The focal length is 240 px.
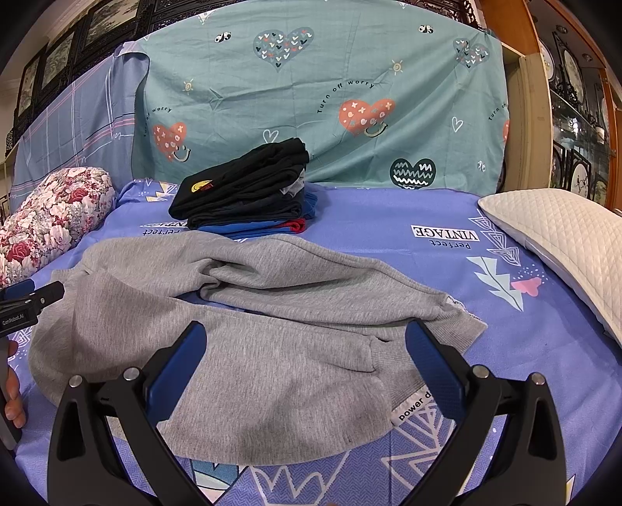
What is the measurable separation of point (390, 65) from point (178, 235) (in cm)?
68.6

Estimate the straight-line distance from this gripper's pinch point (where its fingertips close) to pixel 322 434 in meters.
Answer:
0.097

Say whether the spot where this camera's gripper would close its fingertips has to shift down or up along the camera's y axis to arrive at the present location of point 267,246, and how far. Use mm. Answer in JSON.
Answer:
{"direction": "up", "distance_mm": 44}

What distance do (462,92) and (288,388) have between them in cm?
85.3

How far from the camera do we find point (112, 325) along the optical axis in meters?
0.167

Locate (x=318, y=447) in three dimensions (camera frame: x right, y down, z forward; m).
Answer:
(0.008, 0.139, 0.130)

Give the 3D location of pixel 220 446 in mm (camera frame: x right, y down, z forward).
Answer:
(-66, 146, 129)

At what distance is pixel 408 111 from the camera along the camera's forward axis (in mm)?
555

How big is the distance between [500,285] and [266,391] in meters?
0.411

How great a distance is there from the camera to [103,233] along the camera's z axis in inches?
18.77

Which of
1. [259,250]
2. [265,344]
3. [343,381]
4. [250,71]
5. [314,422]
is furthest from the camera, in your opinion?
[250,71]

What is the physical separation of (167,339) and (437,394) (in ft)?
0.784

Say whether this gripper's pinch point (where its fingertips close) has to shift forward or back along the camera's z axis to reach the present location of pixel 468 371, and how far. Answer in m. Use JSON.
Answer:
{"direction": "back", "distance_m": 0.066}

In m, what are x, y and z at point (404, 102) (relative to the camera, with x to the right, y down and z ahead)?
(0.274, -0.425, 0.534)

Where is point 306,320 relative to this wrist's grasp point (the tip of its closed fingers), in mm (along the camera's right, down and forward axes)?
(-2, 35, 119)

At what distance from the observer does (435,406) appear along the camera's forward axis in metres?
0.160

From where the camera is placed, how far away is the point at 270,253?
280 mm

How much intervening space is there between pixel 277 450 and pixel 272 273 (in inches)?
7.67

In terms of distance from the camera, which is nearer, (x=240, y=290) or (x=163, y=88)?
(x=240, y=290)

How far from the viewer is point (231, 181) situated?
40.0 cm

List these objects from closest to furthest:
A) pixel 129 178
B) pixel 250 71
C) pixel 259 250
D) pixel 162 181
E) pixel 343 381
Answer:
1. pixel 343 381
2. pixel 259 250
3. pixel 250 71
4. pixel 129 178
5. pixel 162 181

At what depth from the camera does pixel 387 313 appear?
23.3cm

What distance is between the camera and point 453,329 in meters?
0.207

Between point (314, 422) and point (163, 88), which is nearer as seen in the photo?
point (314, 422)

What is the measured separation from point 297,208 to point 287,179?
65mm

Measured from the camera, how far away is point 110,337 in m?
0.161

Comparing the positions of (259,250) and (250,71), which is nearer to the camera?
(259,250)
